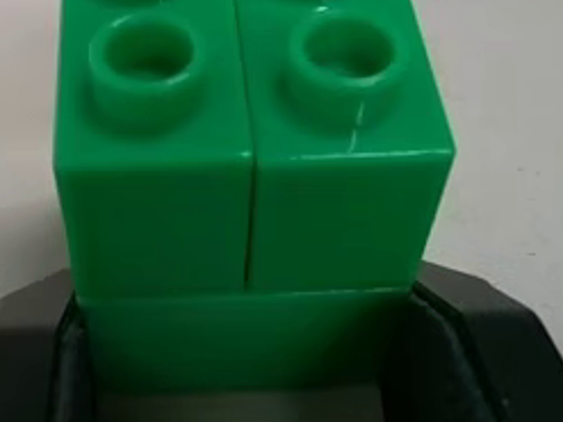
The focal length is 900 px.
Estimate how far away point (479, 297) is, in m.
0.087
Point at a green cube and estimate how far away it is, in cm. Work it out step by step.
Pixel: (156, 147)
Edge pixels: (58, 98), (245, 98)
Size in pixels = 245 − 58 = 187 px
Real size ≈ 1.6 cm
Distance = focal length × real size / size in pixels = 900 × 1.6 / 187 = 7.7 cm
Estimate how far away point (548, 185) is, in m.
0.108
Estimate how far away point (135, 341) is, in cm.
9.5
